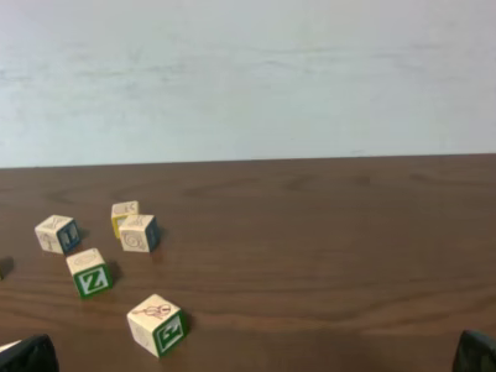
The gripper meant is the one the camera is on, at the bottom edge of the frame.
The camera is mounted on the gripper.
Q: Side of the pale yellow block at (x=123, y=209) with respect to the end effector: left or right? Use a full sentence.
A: The lateral correction needed for the pale yellow block at (x=123, y=209) is to the left.
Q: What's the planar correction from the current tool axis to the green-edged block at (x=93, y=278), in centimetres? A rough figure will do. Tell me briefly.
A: It's 14 centimetres left and 13 centimetres down.
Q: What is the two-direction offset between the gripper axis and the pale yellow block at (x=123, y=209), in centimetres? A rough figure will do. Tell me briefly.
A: Shift 14 centimetres left and 10 centimetres down.
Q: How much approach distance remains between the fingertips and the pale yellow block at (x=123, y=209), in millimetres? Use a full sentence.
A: For the fingertips to be even with the pale yellow block at (x=123, y=209), the arm must advance 337 millimetres.
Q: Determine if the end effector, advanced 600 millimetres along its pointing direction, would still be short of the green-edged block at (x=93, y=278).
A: nope
